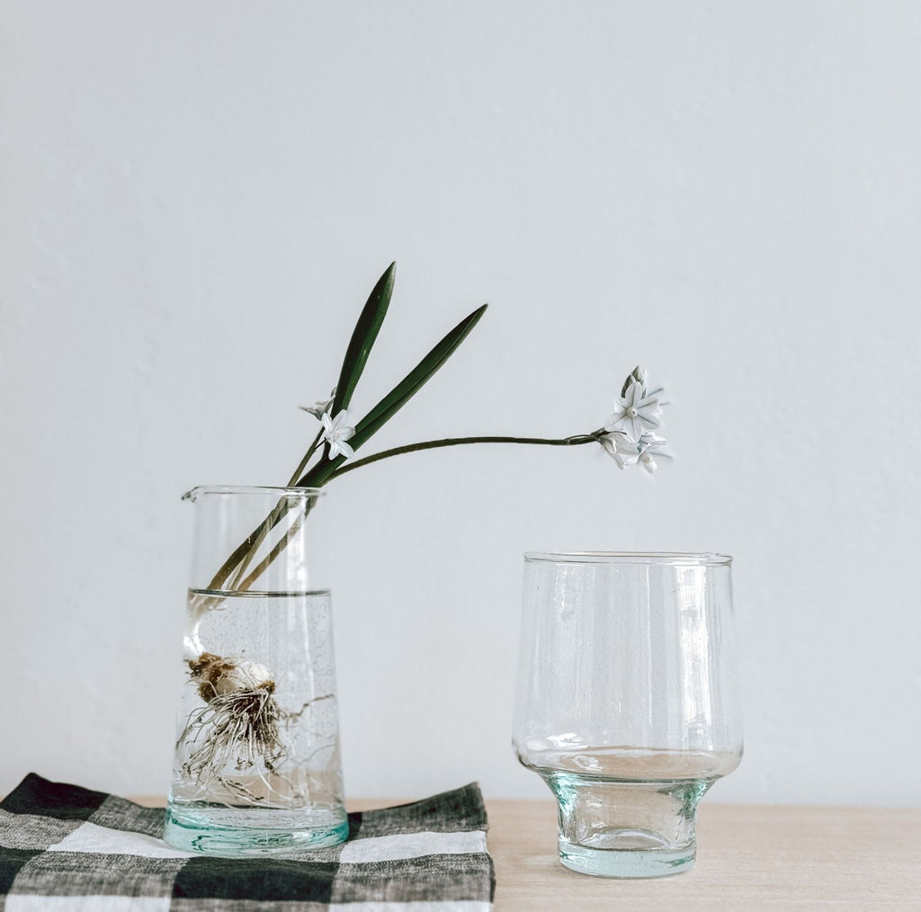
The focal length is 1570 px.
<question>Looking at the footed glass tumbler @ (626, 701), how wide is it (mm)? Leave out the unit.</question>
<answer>83</answer>
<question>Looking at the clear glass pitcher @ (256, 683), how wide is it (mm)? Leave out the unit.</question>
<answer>58</answer>
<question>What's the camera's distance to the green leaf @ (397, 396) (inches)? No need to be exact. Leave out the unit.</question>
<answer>24</answer>
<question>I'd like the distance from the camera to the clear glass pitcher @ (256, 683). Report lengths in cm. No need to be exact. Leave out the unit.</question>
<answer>61</answer>
